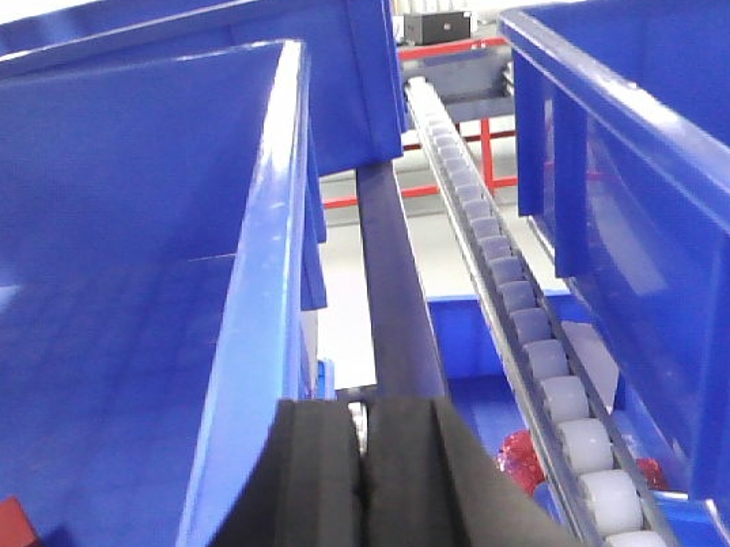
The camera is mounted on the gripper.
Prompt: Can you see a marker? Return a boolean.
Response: false

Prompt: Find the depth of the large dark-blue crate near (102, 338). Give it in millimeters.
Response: 486 mm

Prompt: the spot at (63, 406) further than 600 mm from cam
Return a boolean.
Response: false

